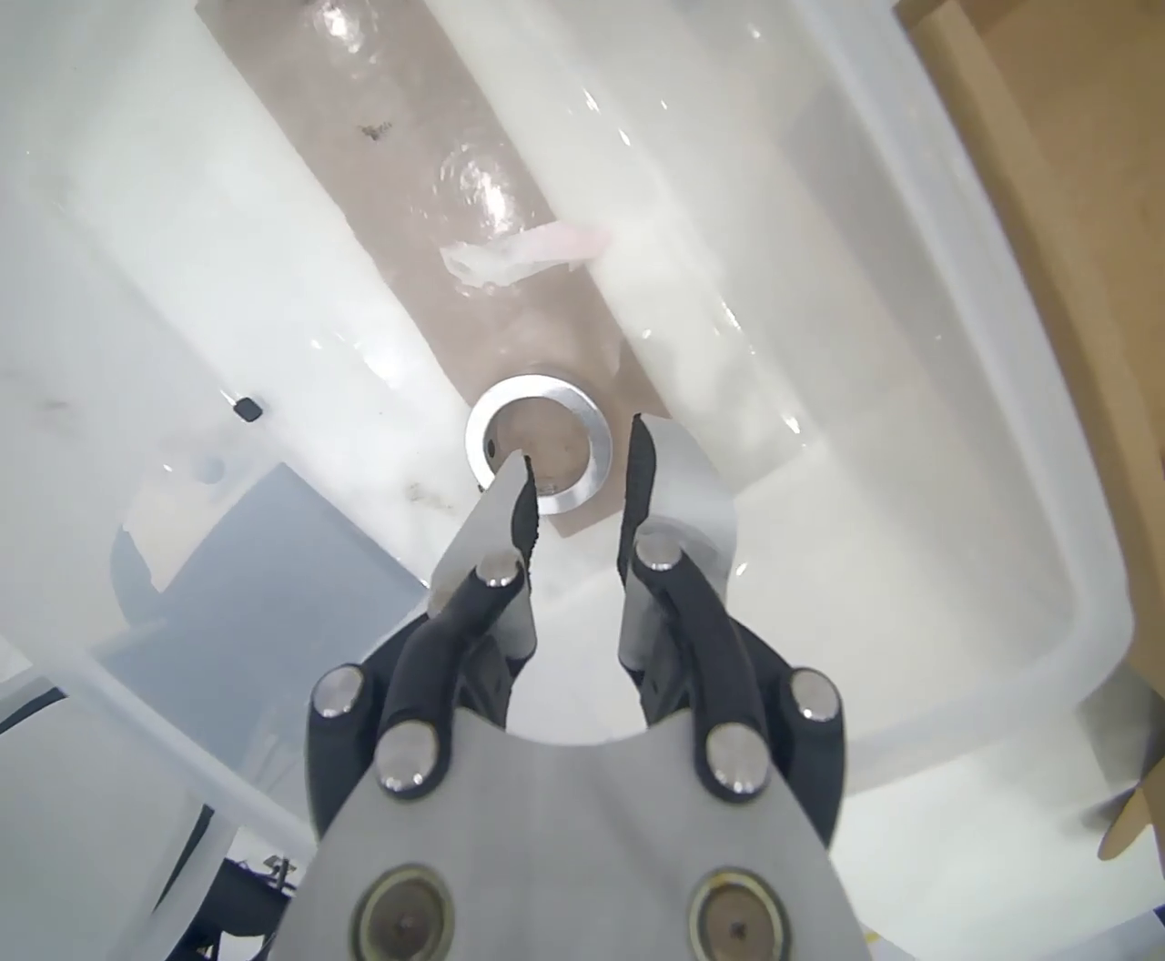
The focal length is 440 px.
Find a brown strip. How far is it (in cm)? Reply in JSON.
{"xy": [366, 85], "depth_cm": 12.1}
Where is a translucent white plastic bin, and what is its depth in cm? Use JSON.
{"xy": [806, 271], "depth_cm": 13.1}
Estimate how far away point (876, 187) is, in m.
0.12
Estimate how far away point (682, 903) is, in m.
0.04
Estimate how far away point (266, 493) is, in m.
0.18
